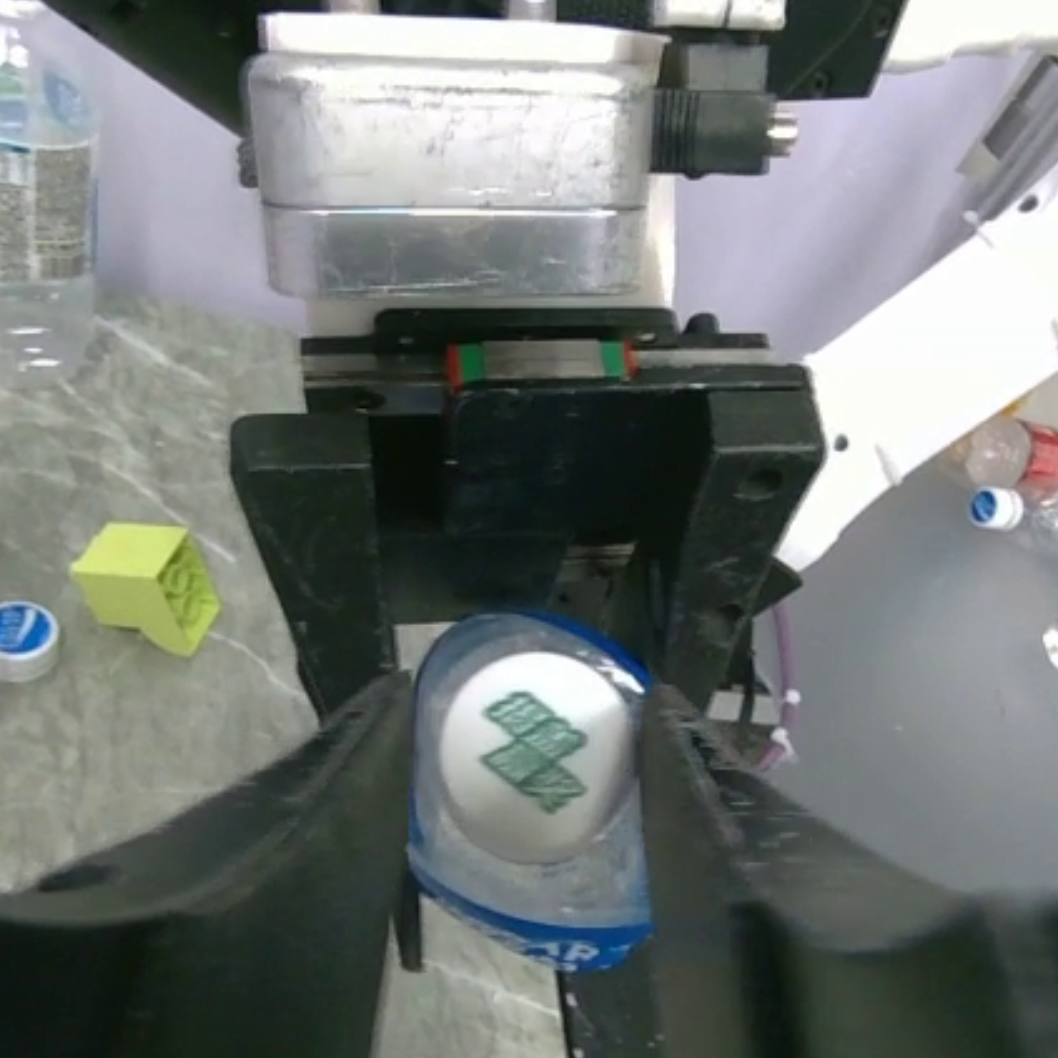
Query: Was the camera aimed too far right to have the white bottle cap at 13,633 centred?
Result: yes
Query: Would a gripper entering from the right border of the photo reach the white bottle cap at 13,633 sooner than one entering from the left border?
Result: no
